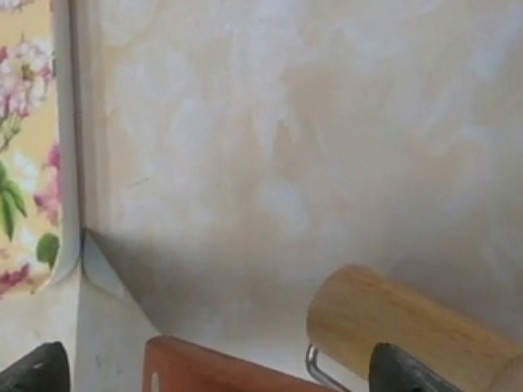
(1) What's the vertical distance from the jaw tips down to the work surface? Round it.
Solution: 4 inches.
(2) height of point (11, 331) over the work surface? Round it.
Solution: 0 inches.
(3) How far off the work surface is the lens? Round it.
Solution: 8 inches.
